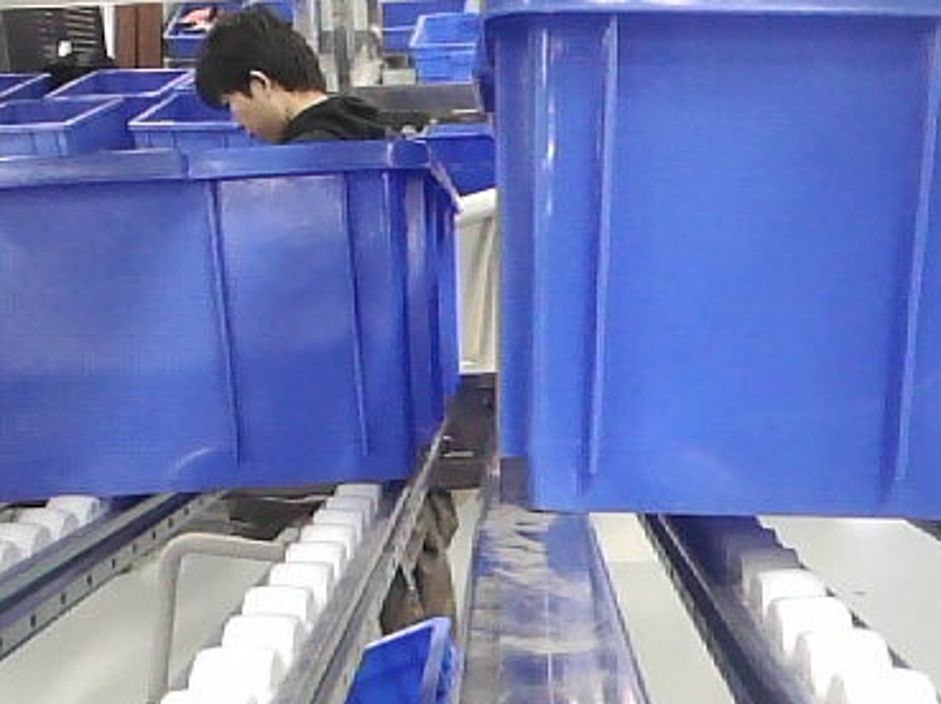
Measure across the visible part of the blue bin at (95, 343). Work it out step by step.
Physical size ≈ 17.0 cm
Edge pixels: (85, 156), (103, 493)
Apparent size = √((103 - 85)² + (493 - 156)²) = 337 px
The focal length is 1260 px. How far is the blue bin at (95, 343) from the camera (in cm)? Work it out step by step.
Distance = focal length · physical size / apparent size = 1260 · 17.0 / 337 = 63.6 cm
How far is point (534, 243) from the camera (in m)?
0.41
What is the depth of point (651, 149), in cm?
40.6
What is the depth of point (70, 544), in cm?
59.0
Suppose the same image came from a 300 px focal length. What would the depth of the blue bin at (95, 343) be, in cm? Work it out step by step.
Distance = focal length · physical size / apparent size = 300 · 17.0 / 337 = 15.1 cm
